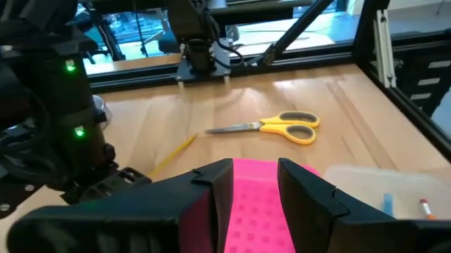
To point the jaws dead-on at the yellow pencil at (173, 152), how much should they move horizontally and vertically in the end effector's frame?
100 mm to the left, 110 mm down
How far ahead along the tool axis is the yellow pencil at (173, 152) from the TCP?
~243 mm
